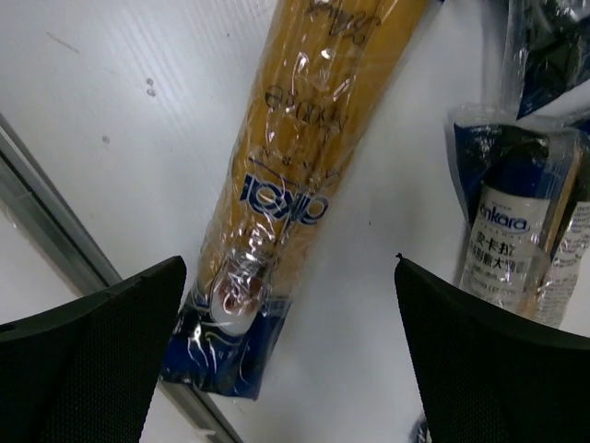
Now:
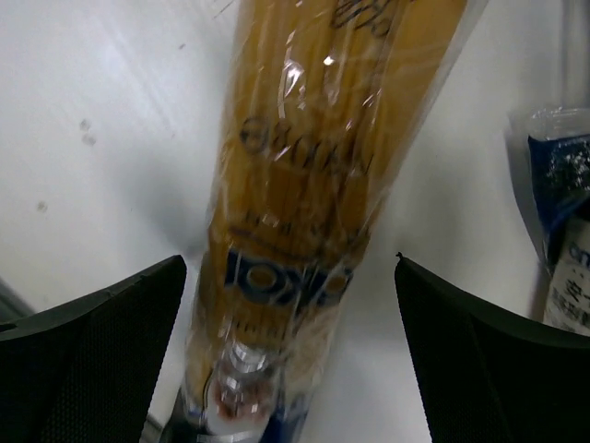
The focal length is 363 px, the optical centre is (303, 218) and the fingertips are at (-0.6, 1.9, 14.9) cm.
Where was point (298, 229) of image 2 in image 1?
[295, 162]
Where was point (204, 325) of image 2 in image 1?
[219, 231]
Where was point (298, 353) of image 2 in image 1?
[283, 261]
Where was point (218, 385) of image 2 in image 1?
[224, 278]
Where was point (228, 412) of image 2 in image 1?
[227, 302]
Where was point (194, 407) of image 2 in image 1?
[202, 299]
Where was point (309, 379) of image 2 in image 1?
[289, 286]
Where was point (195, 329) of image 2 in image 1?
[212, 238]
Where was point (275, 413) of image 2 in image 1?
[261, 309]
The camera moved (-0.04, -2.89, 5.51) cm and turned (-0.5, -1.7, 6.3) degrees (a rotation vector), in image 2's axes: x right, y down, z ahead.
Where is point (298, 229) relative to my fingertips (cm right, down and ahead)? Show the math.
Match in image 1: (295, 162)
Lens distortion: small
Without the rotation = (295, 162) rotated by (0.5, 1.7, -6.3) degrees = (299, 159)
Shift in y = 159 - 229 = -70 px
Pixels from centre = 159 - 218 = -59 px
Depth = (focal length * move down - pixels from centre * move ahead) / shift = (363 * (-2.89) - (-59) * 5.51) / (-70) = (-1049.07 - (-325.09)) / (-70) = -723.98 / (-70) = 10.3 cm
Right of the camera = (x - centre x) * depth / focal length = (298 - 303) * 10.3 / 363 = -0.1 cm
Down from the camera = (y - centre y) * depth / focal length = (229 - 218) * 10.3 / 363 = 0.3 cm
From the fingertips = (right, down, depth) - fingertips = (-0.1, 0.3, 10.3) - (-0.6, 1.9, 14.9) = (0.5, -1.6, -4.6) cm
Would closing now pinch that exact spot? no
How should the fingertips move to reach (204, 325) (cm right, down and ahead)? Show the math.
Match in image 1: (219, 231)
Lens distortion: small
Without the rotation = (219, 231) rotated by (0.5, 1.7, -6.3) degrees = (232, 236)
Shift in y = 236 - 325 = -89 px
Pixels from centre = 236 - 218 = 18 px
Depth = (focal length * move down - pixels from centre * move ahead) / shift = (363 * (-2.89) - 18 * 5.51) / (-89) = (-1049.07 - 99.18) / (-89) = -1148.25 / (-89) = 12.9 cm
Right of the camera = (x - centre x) * depth / focal length = (204 - 303) * 12.9 / 363 = -3.5 cm
Down from the camera = (y - centre y) * depth / focal length = (325 - 218) * 12.9 / 363 = 3.8 cm
From the fingertips = (right, down, depth) - fingertips = (-3.5, 3.8, 12.9) - (-0.6, 1.9, 14.9) = (-2.9, 1.9, -2.0) cm
Would closing now pinch that exact spot? maybe
